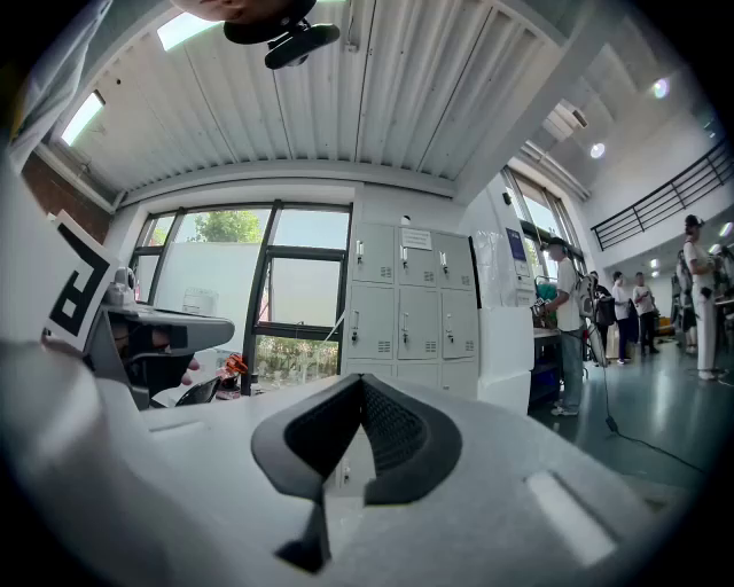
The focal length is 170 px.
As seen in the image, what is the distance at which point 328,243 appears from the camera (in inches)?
73.91

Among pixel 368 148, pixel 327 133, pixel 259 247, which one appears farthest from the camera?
pixel 259 247

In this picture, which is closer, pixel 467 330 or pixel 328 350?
pixel 467 330

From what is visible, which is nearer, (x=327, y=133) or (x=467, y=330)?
(x=467, y=330)

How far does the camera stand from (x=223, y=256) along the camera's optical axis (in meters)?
1.696

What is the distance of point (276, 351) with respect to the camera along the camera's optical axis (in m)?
1.559

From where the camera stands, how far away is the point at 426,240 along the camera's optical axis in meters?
1.146

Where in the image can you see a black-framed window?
[293,303]

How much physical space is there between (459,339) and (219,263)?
248.2 centimetres

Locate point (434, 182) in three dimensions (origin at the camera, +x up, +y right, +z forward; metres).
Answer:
(1.232, 0.799, 1.741)

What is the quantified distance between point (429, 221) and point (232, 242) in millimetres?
2288

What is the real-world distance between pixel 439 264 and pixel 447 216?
103.5cm

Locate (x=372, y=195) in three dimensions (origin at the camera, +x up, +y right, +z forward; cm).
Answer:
(100.7, 7.7, 172.4)

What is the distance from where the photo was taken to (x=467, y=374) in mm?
956

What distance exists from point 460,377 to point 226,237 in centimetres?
272.3

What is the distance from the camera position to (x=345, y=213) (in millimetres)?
2011

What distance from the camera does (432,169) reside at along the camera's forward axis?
1.677m

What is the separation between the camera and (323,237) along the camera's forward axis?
1894 mm
